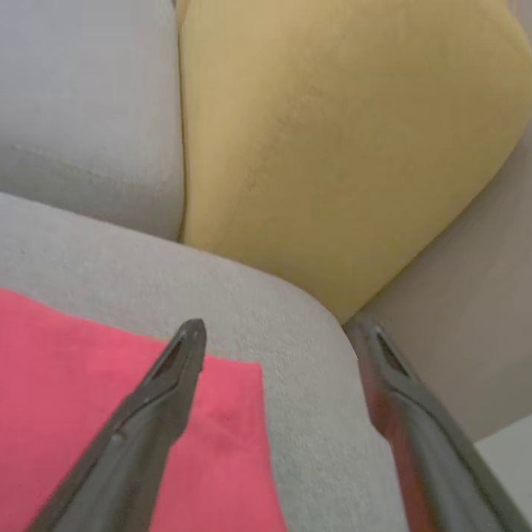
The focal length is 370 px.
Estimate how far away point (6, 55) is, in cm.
41.3
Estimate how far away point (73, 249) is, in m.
0.275
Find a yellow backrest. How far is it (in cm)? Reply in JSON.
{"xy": [334, 134], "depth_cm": 36.8}
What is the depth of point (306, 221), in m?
0.435
